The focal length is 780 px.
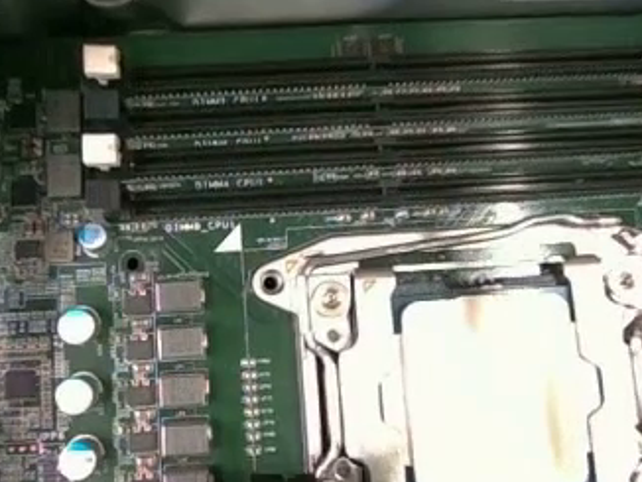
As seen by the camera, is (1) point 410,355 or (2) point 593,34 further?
(2) point 593,34

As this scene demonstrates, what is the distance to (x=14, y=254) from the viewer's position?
0.582ft

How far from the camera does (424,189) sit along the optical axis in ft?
0.62

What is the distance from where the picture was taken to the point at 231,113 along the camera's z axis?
0.18 meters

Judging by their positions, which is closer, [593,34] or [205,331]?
[205,331]

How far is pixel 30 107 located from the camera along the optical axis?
18.2cm

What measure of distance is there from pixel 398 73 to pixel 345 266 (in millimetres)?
50

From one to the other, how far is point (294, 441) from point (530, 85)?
0.10m

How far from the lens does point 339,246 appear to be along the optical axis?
0.19m

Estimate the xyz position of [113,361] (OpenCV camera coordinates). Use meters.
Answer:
(-0.048, 0.027, 0.177)

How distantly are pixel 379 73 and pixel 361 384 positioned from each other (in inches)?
2.94

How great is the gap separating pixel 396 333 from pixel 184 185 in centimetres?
6.0

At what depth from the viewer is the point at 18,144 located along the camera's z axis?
180 mm

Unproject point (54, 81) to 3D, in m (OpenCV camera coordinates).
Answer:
(-0.065, -0.039, 0.183)

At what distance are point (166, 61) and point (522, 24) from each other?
90 mm

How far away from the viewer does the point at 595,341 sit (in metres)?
0.18

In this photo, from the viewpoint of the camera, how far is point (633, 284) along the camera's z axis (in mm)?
187

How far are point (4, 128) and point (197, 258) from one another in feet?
0.18

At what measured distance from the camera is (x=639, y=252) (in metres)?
0.19

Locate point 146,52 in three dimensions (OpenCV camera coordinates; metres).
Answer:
(-0.043, -0.046, 0.186)
